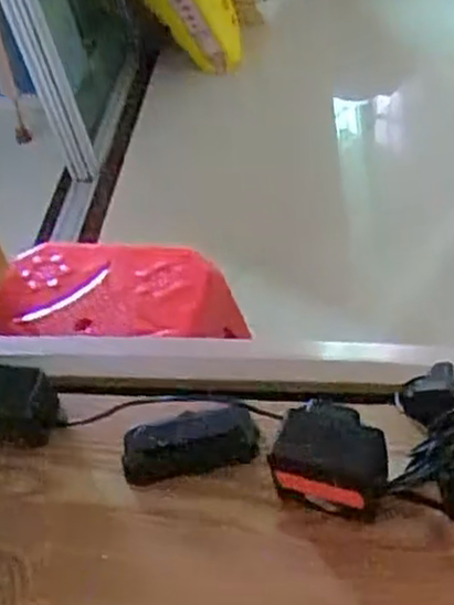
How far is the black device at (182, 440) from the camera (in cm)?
68.6
